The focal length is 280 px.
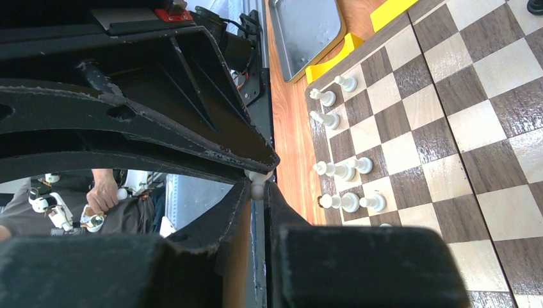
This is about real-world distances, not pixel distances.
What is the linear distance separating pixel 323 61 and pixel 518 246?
284mm

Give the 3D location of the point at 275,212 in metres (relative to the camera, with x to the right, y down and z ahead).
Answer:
(0.002, 0.021, 0.096)

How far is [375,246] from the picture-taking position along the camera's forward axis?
33 mm

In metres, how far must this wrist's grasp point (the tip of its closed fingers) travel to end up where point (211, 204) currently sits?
0.48

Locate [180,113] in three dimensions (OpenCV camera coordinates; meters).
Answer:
(-0.038, -0.017, 0.118)

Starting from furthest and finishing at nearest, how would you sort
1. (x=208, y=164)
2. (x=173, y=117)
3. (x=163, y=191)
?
1. (x=163, y=191)
2. (x=208, y=164)
3. (x=173, y=117)

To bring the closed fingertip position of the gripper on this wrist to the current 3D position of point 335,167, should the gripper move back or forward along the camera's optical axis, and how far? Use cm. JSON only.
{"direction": "forward", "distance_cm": 11.7}

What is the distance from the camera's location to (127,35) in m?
0.10

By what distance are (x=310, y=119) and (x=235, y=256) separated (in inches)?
11.37

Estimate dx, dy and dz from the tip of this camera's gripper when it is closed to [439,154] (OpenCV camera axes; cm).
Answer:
(13.9, -1.7, 6.3)

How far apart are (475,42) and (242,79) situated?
0.40 metres

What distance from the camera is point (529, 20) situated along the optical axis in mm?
179

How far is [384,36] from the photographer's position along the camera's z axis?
0.880ft

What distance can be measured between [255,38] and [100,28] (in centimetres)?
46.1

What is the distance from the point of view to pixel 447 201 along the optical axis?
203 millimetres

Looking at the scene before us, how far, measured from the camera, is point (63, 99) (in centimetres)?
8.1

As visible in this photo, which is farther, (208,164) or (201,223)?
(208,164)

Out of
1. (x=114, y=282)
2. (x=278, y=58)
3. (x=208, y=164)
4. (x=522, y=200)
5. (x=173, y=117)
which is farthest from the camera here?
(x=278, y=58)

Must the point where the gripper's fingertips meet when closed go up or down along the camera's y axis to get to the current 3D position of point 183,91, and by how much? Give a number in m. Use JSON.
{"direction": "up", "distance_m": 0.046}

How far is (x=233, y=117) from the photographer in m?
0.14

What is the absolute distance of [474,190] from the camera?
19.0cm

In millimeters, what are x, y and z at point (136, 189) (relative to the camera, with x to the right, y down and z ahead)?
(-518, 145, 1068)

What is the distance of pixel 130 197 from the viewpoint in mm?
1094

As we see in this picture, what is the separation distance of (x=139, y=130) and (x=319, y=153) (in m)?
0.24

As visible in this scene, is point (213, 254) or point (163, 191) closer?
point (213, 254)

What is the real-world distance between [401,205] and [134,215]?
1065mm

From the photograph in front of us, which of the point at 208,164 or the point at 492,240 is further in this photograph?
the point at 492,240
